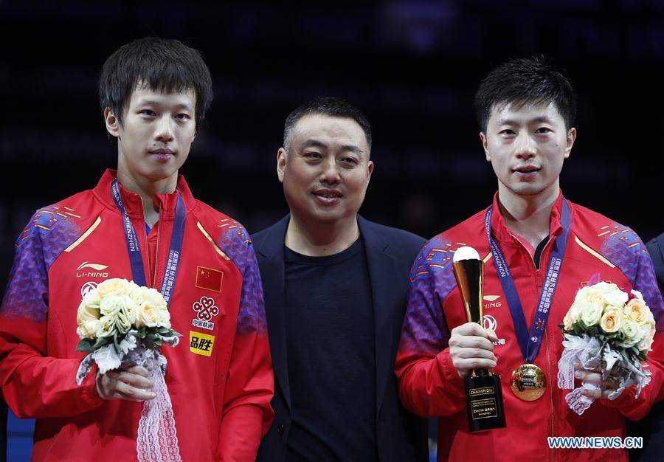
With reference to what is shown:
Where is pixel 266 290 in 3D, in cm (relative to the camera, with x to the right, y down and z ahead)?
(-24, 22, 597)

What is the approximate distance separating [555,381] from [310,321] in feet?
3.41

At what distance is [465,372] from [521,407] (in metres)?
0.32

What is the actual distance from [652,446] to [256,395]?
138cm

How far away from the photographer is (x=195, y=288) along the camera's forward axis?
5.24 metres

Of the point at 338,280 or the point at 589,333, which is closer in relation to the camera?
the point at 589,333

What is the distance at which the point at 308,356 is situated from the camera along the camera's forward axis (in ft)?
19.3

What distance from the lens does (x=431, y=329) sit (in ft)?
18.7

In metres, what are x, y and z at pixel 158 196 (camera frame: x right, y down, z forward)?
(-0.57, -0.11, 5.38)

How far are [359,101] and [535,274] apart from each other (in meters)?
7.29

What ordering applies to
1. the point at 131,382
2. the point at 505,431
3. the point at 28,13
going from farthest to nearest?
the point at 28,13, the point at 505,431, the point at 131,382

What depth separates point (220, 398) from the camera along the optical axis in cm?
526

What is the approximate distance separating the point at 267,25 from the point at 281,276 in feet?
22.4

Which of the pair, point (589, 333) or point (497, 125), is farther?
point (497, 125)

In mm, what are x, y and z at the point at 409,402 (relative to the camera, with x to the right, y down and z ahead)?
(270, 600, 5691)

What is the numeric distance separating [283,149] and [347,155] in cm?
40

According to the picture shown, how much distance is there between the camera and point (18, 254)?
5090 mm

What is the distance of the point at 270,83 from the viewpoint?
12227 millimetres

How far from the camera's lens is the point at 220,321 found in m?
5.29

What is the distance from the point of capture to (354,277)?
6.16 m

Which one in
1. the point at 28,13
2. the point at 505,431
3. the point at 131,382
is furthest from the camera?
the point at 28,13

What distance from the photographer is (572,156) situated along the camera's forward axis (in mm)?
12578
